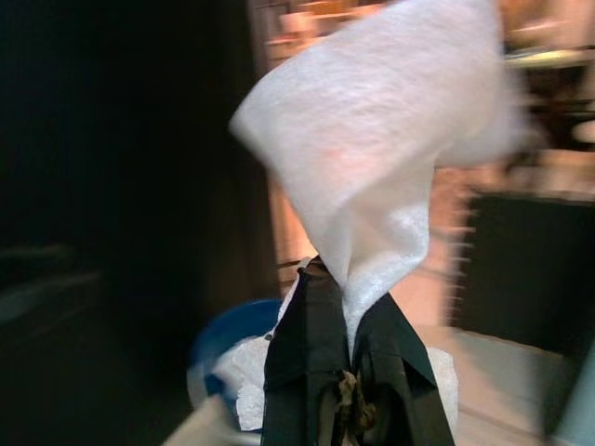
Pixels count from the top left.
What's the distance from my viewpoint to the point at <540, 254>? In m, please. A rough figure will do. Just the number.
0.84

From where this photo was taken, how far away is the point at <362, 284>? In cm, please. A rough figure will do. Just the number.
7

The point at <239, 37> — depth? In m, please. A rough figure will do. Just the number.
0.87

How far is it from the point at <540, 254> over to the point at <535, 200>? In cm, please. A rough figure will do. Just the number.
14

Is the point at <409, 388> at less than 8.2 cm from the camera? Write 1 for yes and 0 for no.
1

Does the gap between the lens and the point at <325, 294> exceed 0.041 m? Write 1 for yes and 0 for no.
1

